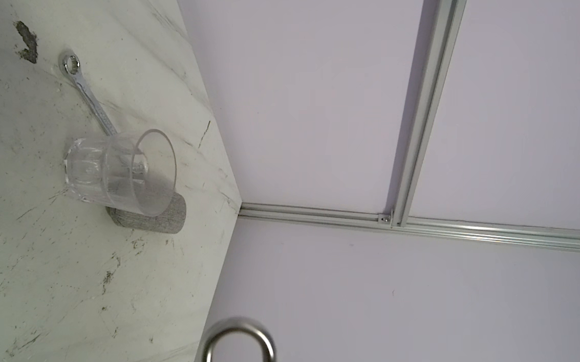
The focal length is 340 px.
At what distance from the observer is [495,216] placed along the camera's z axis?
804 mm

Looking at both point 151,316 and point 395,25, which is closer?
point 151,316

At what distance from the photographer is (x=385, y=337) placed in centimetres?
72.7

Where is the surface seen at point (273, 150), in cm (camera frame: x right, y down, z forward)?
(-4.4, -6.1, 77.3)

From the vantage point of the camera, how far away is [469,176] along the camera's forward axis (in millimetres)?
725

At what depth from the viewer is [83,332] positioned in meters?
0.359

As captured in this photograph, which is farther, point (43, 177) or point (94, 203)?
point (94, 203)

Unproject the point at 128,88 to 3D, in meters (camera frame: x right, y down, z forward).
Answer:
(-0.208, -0.110, 0.427)

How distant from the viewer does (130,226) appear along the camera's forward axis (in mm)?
407

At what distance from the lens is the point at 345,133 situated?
71.2 centimetres

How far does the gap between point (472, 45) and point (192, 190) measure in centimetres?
47.5

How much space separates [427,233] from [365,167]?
0.221 metres

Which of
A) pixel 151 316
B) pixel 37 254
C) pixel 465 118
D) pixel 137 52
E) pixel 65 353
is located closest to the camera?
pixel 37 254

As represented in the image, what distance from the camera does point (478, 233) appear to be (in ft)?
2.695

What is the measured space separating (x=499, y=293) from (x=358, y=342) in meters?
0.302

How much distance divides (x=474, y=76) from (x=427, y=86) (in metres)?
0.063

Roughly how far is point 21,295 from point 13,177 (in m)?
0.103

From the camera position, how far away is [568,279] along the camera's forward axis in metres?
0.763

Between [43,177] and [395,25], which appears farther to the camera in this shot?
[395,25]

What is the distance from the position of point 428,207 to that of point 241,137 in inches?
17.23

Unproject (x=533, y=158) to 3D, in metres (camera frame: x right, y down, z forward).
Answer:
(0.413, -0.032, 0.671)

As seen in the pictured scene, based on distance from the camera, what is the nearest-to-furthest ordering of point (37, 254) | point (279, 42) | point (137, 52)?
1. point (37, 254)
2. point (137, 52)
3. point (279, 42)

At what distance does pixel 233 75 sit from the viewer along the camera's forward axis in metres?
0.646
